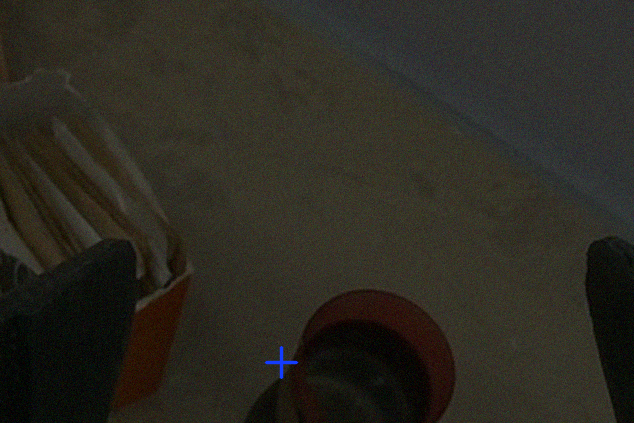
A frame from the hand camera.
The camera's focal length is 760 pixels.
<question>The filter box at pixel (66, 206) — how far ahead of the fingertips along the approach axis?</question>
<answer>12.7 centimeters</answer>
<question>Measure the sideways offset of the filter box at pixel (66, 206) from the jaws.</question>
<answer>left: 13.7 centimeters</answer>
